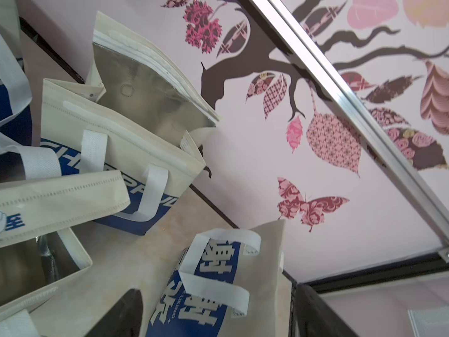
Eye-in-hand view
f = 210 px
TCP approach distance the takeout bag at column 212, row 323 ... 11.1 cm
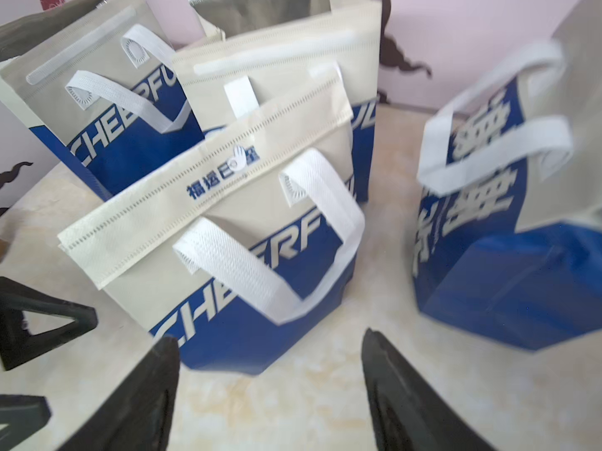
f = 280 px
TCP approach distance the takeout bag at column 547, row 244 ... 9.3 cm
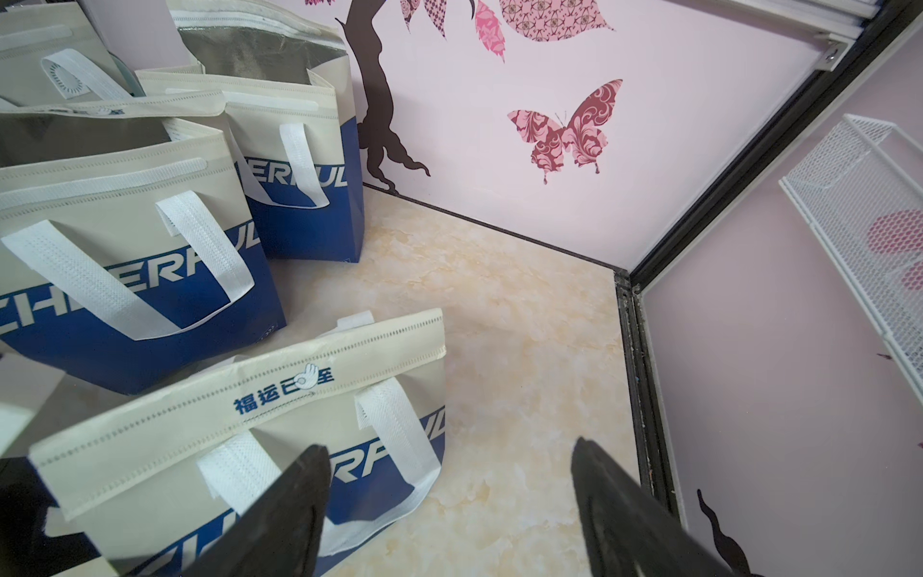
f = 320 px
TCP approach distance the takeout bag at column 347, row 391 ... 8.9 cm
